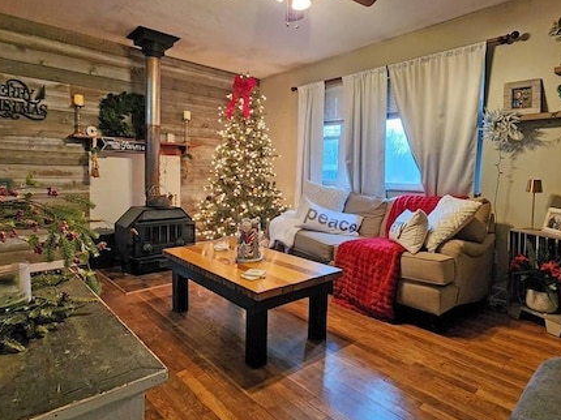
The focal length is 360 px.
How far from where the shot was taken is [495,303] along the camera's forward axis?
9.84 ft

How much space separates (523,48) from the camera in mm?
2817

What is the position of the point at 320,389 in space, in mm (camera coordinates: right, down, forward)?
(211, 916, 1916)

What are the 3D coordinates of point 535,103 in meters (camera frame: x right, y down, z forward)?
(2.04, -0.85, 2.76)

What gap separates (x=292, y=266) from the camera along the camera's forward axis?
2505 mm

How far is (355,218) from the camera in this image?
3667mm

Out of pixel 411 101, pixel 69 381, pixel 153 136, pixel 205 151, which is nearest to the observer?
pixel 69 381

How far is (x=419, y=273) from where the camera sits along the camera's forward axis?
259 cm

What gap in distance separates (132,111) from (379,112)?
288 centimetres

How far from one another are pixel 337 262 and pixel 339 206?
0.97 m

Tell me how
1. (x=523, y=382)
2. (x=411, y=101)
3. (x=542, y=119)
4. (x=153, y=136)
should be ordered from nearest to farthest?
(x=523, y=382) → (x=542, y=119) → (x=411, y=101) → (x=153, y=136)

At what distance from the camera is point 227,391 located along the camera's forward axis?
190 centimetres

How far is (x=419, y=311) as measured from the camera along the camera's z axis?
8.78 ft

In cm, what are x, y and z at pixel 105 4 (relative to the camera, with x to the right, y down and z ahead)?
(-155, -184, 323)

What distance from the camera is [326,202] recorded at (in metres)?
4.02

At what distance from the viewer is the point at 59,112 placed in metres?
3.94

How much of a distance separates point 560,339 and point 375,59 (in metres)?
3.09

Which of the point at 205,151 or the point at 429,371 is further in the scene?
the point at 205,151

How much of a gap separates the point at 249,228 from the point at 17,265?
1686 millimetres

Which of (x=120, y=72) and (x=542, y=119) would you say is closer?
(x=542, y=119)

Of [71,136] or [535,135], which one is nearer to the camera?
[535,135]

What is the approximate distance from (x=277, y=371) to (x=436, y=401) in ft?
2.73

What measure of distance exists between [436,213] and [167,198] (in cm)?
289
